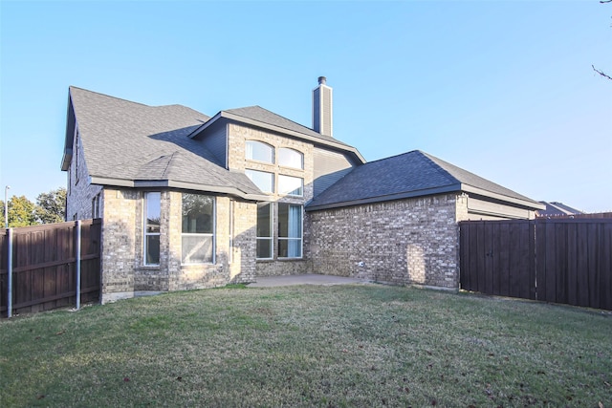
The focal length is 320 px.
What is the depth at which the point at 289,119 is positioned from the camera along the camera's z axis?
16641 mm

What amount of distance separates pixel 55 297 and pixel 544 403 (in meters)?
9.11

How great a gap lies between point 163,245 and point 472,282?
338 inches

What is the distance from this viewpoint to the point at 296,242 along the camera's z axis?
1426 cm

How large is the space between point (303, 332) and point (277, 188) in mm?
9244

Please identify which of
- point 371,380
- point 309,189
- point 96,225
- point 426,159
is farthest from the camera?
point 309,189

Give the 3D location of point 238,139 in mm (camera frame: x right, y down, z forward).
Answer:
(-2635, -2504, 12617)

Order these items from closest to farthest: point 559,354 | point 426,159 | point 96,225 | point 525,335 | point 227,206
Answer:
point 559,354, point 525,335, point 96,225, point 227,206, point 426,159

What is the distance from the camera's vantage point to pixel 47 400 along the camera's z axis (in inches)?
118

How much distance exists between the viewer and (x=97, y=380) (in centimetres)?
334

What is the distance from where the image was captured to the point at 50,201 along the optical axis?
32250mm

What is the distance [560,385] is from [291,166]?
11987mm

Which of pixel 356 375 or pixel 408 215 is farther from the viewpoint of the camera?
pixel 408 215

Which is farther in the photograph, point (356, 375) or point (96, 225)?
point (96, 225)

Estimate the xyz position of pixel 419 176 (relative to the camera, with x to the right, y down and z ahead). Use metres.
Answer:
(3.93, -0.96, 11.20)

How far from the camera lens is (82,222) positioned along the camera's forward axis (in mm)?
8031

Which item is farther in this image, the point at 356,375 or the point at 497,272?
the point at 497,272

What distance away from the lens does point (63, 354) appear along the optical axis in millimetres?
4141

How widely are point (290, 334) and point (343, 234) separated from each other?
8.42 meters

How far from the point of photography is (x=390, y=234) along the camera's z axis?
36.5 ft

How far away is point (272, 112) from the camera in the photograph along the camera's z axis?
16.2 meters

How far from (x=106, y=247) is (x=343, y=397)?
25.2 feet

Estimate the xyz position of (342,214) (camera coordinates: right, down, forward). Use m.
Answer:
(1.49, 0.43, 13.05)
